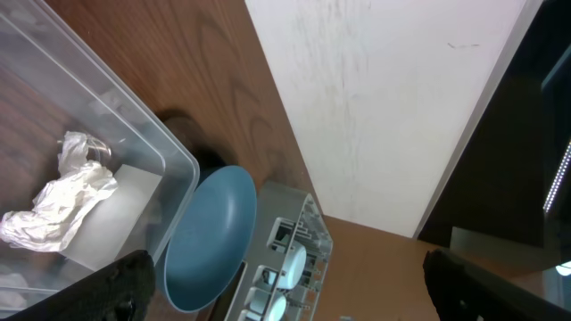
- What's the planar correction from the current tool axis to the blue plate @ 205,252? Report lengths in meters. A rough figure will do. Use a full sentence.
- Aligning the claw with the blue plate @ 205,252 in the gripper frame takes 0.13 m left and 0.26 m down.
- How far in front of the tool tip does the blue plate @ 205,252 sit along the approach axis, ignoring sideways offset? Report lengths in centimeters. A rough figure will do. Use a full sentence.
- The approach depth from the fingertips to the blue plate @ 205,252 is about 27 cm.
